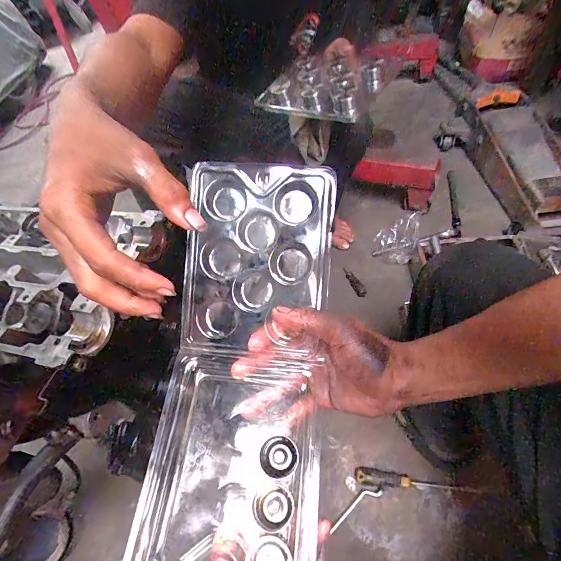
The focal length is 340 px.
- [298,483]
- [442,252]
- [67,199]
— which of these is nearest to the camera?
[67,199]

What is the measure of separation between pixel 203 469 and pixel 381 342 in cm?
18.4

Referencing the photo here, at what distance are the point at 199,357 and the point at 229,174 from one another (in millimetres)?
174

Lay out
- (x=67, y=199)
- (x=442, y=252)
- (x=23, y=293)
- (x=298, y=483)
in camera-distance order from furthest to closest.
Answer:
(x=442, y=252) > (x=23, y=293) > (x=298, y=483) > (x=67, y=199)

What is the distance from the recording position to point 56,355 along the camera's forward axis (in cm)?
29.1

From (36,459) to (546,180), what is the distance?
4.268 ft

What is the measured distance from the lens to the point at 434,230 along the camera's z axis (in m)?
1.021

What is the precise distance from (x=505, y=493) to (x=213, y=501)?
2.041 ft

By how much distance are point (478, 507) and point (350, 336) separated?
608 mm

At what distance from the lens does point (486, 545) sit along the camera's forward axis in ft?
1.990

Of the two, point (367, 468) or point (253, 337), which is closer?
point (253, 337)

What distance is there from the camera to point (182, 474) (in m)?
0.286

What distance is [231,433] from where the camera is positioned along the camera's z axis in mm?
303

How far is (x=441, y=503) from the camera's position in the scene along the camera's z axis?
64.7 centimetres

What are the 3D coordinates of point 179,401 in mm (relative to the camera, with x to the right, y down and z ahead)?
(-93, 111, 313)

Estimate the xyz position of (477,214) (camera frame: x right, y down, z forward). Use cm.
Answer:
(61.4, -20.5, 106.2)

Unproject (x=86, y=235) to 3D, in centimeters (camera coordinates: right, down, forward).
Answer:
(-11.8, -2.7, 20.6)

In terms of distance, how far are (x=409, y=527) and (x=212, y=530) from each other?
0.548 metres

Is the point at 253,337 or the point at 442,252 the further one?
the point at 442,252

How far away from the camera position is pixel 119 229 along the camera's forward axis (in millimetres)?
412

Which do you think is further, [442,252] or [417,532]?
[442,252]

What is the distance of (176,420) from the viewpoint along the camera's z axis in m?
0.306

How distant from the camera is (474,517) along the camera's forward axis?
628mm
